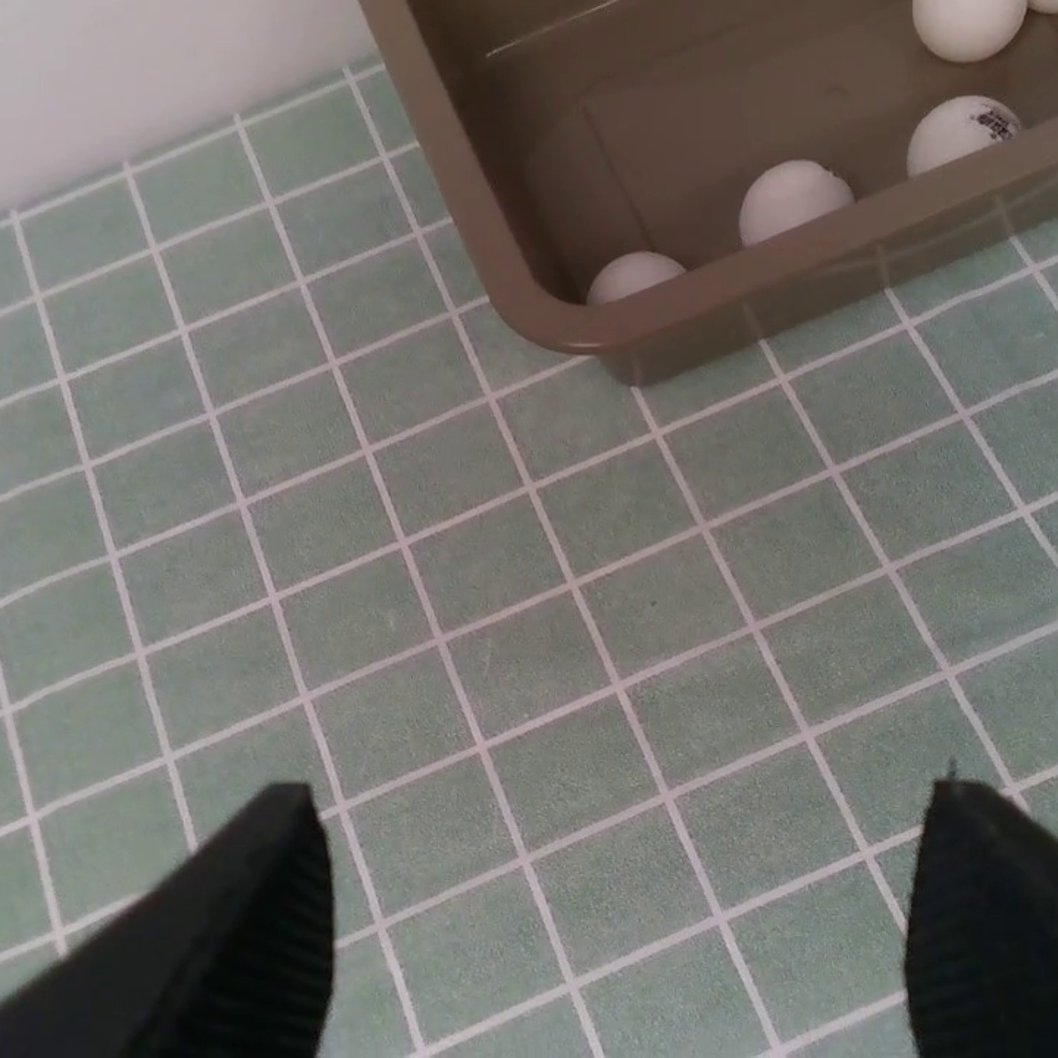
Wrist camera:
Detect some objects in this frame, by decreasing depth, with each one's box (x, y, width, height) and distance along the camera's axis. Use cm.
1. white ball: [907, 96, 116, 82], 44.9 cm
2. white ball: [586, 251, 99, 55], 44.3 cm
3. white ball: [739, 160, 116, 87], 44.1 cm

